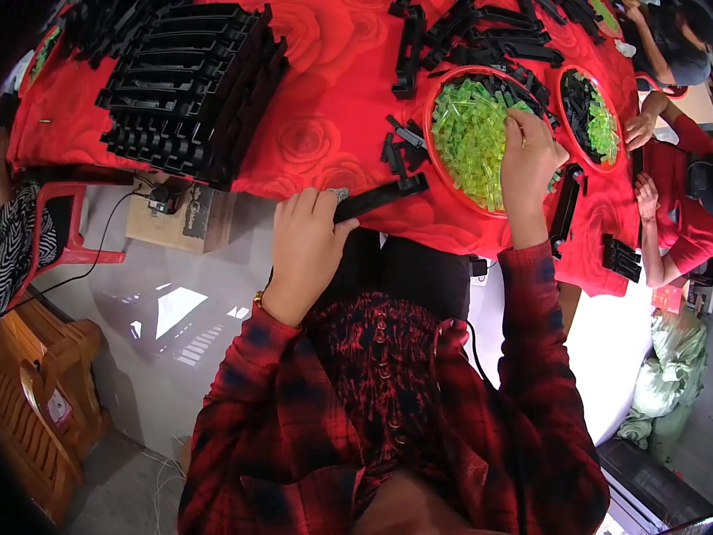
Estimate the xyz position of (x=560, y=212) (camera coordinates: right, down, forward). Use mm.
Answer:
(371, -101, 393)

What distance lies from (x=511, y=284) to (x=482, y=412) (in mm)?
187

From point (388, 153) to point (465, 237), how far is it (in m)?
0.173

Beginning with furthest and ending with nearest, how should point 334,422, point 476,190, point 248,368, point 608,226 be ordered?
point 608,226 → point 476,190 → point 248,368 → point 334,422

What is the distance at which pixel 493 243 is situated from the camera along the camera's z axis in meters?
0.405

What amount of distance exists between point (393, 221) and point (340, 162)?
11.4cm

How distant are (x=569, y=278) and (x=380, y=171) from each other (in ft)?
1.446

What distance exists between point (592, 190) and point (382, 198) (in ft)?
1.569

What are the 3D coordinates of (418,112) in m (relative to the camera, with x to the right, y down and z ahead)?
(0.089, -0.234, 0.357)

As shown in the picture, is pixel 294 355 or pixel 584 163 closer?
pixel 294 355

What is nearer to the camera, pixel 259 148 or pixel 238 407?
pixel 238 407

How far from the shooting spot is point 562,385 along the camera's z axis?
0.226 metres

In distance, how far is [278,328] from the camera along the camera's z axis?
28.4 cm

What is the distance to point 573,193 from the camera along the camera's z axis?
378mm

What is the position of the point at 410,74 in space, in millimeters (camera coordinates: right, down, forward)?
(73, -288, 329)

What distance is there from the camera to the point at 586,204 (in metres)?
0.415

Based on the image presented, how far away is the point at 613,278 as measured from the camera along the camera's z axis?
1.522ft

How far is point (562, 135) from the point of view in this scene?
1.262 ft

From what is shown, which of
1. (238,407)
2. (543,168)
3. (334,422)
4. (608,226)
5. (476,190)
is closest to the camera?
(334,422)

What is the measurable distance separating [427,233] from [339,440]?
310 mm

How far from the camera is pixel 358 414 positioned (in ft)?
0.745

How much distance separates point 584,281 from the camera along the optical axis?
1.492ft
